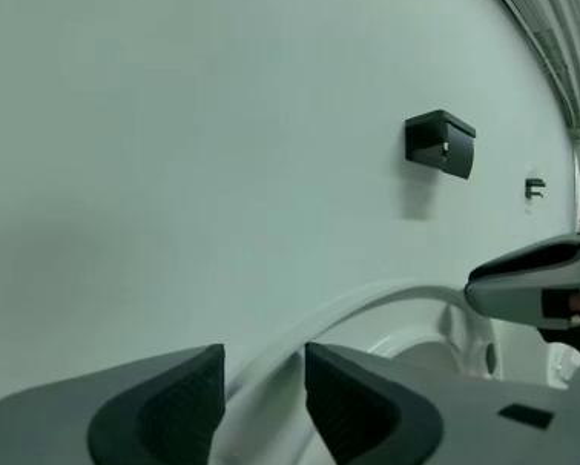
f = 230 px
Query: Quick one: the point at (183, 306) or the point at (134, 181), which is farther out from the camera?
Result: The point at (183, 306).
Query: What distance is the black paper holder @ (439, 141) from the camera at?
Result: ~44.6 cm.
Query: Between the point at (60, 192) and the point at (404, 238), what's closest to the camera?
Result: The point at (60, 192).
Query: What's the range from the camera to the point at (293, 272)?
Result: ~42.0 cm.
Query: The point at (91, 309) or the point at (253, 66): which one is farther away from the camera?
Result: The point at (253, 66).
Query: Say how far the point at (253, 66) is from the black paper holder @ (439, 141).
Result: ~40.9 cm.
